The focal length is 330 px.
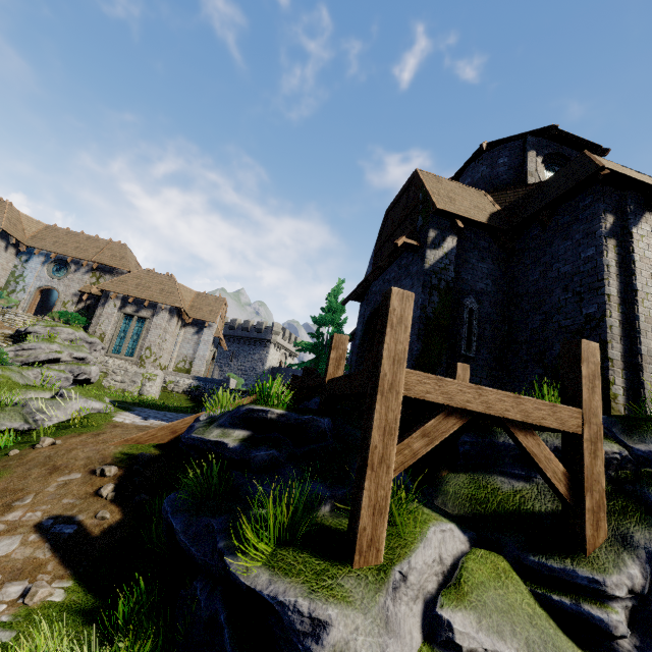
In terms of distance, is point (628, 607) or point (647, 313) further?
point (647, 313)

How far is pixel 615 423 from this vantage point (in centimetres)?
546

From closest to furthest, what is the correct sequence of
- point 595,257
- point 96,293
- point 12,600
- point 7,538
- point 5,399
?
point 12,600 < point 7,538 < point 595,257 < point 5,399 < point 96,293

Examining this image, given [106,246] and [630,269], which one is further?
[106,246]

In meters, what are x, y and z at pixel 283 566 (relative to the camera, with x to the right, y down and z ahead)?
(-0.45, 2.58, 3.49)

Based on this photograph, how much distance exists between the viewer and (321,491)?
456 cm

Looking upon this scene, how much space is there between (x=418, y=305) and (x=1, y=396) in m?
13.4

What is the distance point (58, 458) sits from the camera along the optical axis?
7.50 meters

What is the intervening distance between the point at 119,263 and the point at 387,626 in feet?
116

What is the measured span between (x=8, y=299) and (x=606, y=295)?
38.6 m

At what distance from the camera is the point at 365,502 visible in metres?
3.61

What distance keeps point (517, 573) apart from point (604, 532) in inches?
48.5

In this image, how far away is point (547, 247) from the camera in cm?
932

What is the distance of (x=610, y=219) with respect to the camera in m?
7.93

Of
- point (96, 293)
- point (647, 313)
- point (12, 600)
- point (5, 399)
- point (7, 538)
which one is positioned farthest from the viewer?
point (96, 293)

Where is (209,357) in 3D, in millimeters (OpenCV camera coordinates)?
(-11484, 3059, 32094)

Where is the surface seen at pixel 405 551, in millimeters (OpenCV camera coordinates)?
(905, 2552, 3688)

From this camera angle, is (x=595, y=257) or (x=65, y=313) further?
(x=65, y=313)

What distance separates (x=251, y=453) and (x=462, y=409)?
132 inches

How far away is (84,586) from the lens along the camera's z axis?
15.7 feet

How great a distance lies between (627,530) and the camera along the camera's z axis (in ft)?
13.6

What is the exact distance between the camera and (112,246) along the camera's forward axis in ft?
106

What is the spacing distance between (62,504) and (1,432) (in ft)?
17.5
